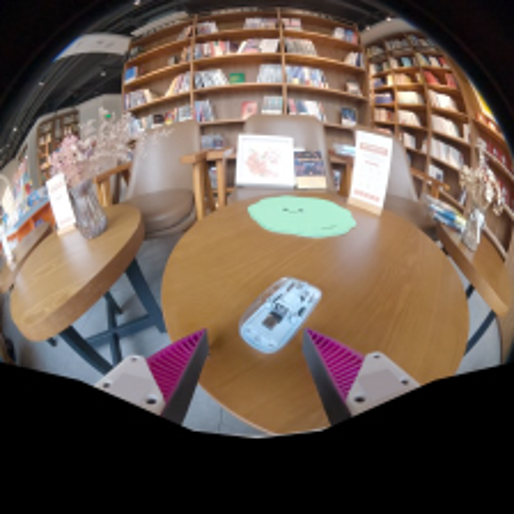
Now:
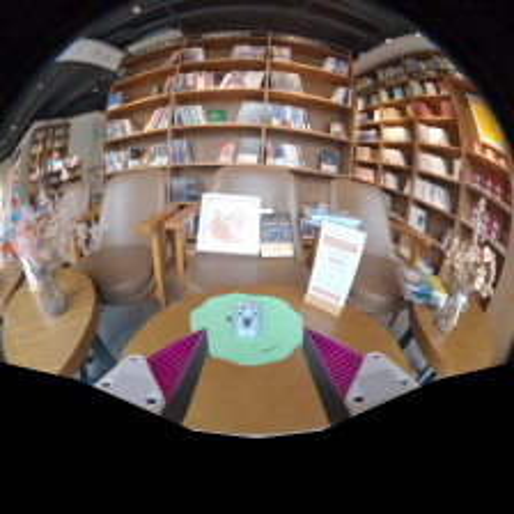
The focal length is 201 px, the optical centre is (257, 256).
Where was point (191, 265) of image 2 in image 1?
[232, 195]
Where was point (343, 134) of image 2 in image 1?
[359, 93]
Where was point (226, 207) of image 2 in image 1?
[260, 146]
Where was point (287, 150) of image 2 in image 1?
[309, 106]
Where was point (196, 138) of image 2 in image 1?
[218, 100]
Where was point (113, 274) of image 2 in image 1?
[153, 209]
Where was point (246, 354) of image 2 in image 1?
[308, 230]
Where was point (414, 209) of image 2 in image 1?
[432, 168]
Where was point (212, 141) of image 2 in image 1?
[234, 101]
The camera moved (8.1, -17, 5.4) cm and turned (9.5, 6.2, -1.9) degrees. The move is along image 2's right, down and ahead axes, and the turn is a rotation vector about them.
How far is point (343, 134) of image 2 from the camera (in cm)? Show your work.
In image 1: (359, 93)
Lens distortion: too large to triangulate
Depth by eye ≈ 163.5 cm
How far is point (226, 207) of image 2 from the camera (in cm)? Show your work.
In image 1: (260, 146)
Lens distortion: too large to triangulate
Depth by eye ≈ 95.5 cm
